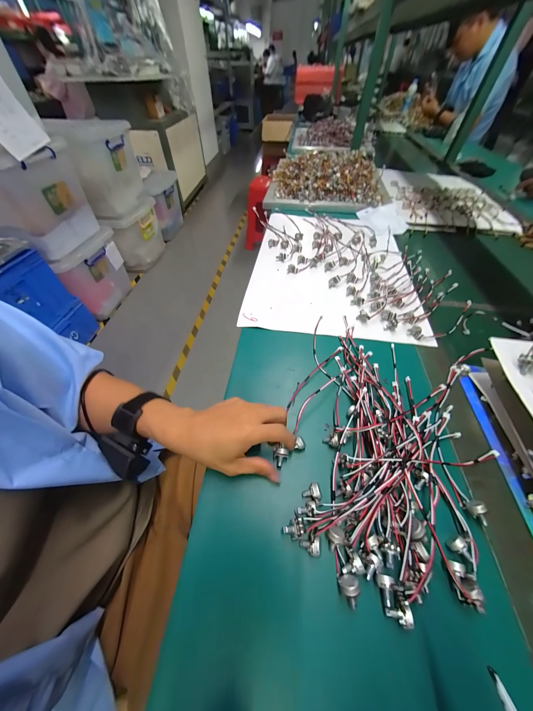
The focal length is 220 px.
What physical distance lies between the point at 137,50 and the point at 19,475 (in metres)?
2.672

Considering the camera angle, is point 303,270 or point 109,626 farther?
point 303,270

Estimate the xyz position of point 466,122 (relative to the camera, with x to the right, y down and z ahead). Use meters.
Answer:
(0.815, -0.945, 0.913)

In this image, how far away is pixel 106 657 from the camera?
0.930ft

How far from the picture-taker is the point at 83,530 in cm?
27.5

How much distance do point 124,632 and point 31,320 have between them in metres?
0.420

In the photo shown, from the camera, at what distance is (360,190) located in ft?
2.347

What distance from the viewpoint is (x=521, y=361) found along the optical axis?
0.932 ft

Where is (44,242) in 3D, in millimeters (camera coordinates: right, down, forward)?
(-1043, -531, 1054)

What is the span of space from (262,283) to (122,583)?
0.556m

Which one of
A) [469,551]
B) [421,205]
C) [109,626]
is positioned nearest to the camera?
[469,551]

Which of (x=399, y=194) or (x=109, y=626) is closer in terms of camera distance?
(x=109, y=626)

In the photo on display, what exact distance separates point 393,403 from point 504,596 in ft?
0.622

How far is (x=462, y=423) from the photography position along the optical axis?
0.989ft

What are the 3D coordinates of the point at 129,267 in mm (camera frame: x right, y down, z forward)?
(-1019, -654, 1673)

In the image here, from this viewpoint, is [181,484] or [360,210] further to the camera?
[360,210]

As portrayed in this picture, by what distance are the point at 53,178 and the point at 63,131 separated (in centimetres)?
45.8

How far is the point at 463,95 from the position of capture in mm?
1299

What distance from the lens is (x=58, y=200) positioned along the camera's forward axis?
3.464ft

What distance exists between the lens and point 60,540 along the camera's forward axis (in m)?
0.260

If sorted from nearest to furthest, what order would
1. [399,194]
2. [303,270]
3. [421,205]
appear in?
[303,270], [421,205], [399,194]

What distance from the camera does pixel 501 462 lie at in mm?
275

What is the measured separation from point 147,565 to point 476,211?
1.177 metres
